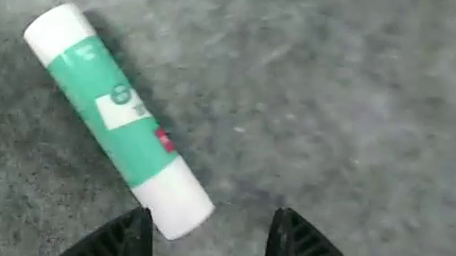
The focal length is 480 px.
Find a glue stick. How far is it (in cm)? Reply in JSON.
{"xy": [117, 119], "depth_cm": 15.0}
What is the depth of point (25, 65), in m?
0.167
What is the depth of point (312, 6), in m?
0.162
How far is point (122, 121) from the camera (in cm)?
15.0
